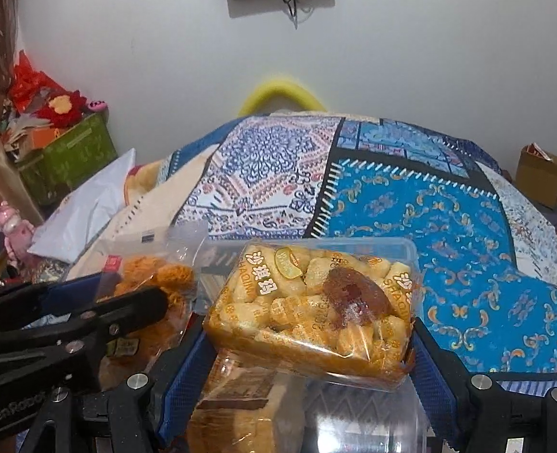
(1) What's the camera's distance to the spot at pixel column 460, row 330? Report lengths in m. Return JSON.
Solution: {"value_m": 0.178}
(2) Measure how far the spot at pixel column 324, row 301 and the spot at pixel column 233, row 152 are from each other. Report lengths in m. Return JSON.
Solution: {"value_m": 0.340}
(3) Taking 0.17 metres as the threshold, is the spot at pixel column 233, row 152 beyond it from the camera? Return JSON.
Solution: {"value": true}
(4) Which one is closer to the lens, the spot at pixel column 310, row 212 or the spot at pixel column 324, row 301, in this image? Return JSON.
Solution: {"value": "spot at pixel column 324, row 301"}
